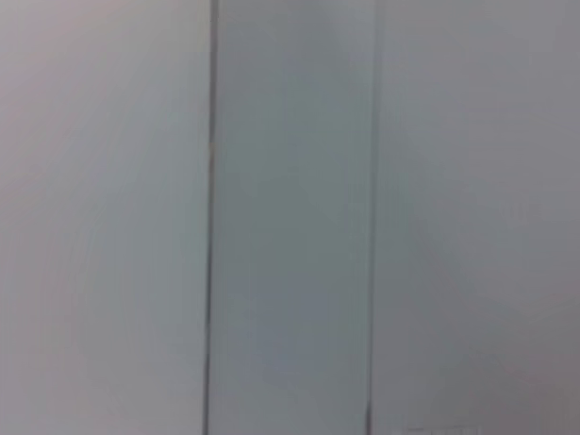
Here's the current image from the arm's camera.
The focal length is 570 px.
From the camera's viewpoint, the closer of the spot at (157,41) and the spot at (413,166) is the spot at (413,166).
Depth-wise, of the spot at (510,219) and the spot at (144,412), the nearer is the spot at (510,219).
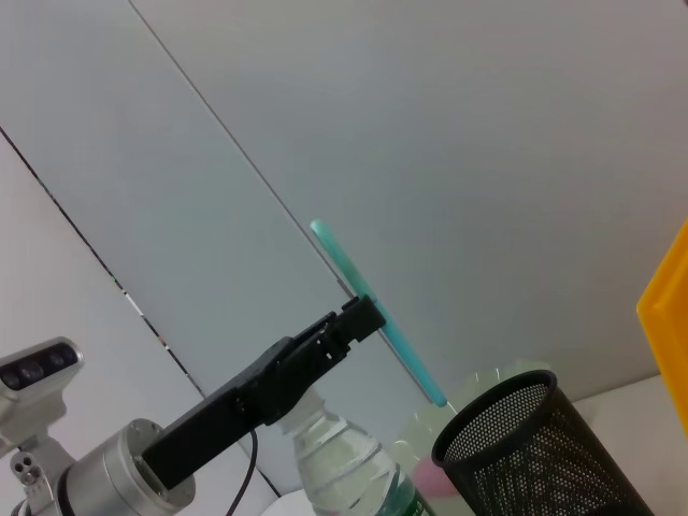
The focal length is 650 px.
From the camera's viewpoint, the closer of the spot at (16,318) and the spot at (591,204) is the spot at (591,204).
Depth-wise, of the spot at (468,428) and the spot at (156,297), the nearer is the spot at (468,428).
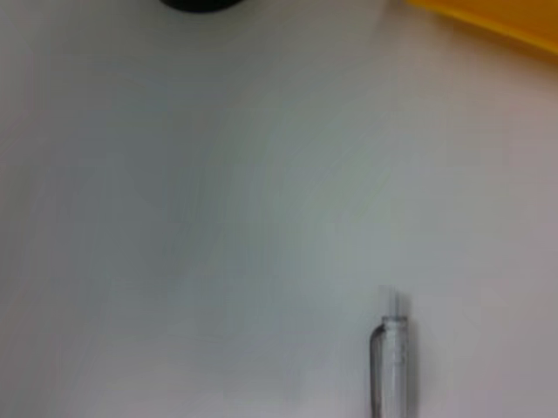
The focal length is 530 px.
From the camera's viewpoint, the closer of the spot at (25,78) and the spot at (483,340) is the spot at (483,340).
